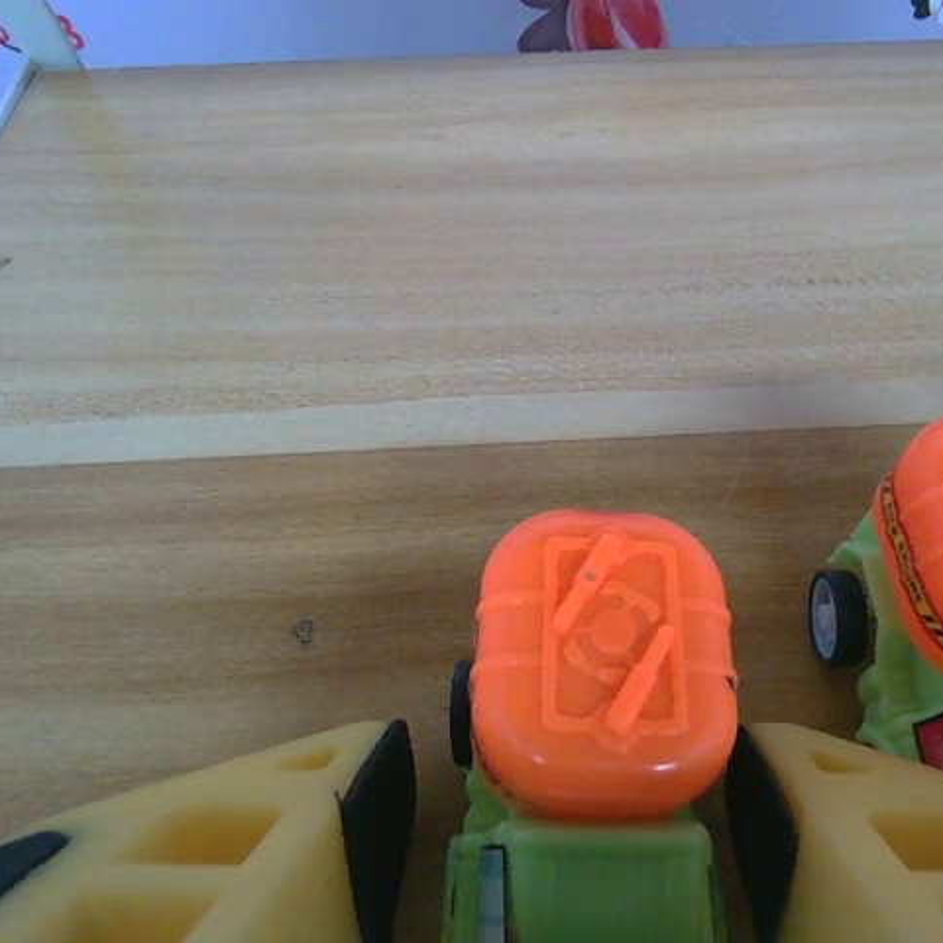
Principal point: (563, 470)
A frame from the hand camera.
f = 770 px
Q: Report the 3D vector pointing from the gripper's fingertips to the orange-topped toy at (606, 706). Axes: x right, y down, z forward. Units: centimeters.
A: (0.3, -0.9, -2.6)
